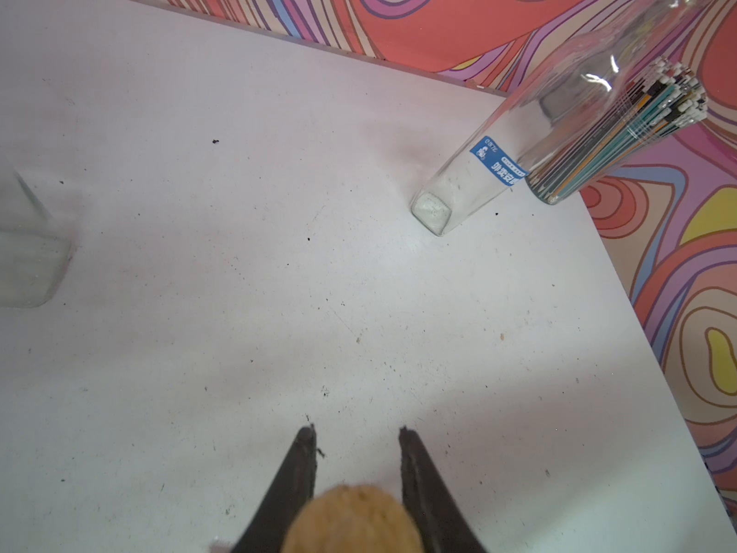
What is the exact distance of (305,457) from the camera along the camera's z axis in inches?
2.96

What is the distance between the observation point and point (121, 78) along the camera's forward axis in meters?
0.268

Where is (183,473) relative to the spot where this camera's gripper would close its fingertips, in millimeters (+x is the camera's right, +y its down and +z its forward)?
(-118, 73, 104)

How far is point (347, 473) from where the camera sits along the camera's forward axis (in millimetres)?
245

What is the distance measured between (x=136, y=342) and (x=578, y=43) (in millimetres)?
367

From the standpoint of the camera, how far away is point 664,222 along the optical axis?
54.3 centimetres

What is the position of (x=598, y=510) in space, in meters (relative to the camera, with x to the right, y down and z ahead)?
(0.248, 0.237, 0.351)

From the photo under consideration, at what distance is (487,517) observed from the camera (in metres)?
0.288

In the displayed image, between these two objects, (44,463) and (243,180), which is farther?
(243,180)

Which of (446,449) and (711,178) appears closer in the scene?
(446,449)

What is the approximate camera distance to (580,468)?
0.359 meters

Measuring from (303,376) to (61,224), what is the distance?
208 mm

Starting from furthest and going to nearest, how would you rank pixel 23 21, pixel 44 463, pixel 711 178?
pixel 711 178 > pixel 23 21 > pixel 44 463

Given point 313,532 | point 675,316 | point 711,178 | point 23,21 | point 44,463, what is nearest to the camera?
point 313,532

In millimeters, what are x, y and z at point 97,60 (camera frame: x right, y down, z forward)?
(-244, -182, 263)

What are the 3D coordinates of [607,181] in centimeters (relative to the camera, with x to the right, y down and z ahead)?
(45.3, -17.1, 61.0)

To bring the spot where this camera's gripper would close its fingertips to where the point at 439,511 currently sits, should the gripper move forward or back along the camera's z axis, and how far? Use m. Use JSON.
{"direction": "back", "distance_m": 0.033}

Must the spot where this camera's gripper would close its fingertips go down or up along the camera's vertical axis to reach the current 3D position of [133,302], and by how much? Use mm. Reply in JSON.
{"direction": "up", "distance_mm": 31}

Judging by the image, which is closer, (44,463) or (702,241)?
(44,463)

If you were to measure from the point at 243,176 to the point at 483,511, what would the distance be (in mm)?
367

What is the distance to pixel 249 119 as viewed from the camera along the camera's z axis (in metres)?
0.315

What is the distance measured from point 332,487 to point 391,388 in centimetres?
22.4

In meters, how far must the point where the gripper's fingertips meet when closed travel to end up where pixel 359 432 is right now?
0.181

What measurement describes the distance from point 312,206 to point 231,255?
0.311 feet

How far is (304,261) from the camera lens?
0.290m

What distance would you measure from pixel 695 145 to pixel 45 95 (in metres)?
0.819

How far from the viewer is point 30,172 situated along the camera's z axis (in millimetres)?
214
